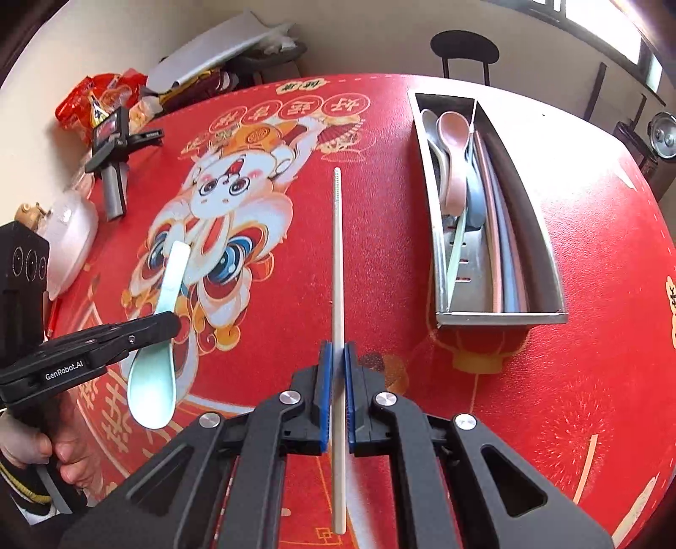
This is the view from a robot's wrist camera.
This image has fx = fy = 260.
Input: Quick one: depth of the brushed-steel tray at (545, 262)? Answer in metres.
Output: 0.143 m
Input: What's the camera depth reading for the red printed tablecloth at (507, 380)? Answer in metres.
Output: 0.148 m
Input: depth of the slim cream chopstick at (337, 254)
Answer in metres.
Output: 0.147 m
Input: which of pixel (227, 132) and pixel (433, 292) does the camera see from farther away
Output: Pixel (227, 132)
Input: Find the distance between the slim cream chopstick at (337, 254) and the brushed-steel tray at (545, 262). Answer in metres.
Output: 0.151 m
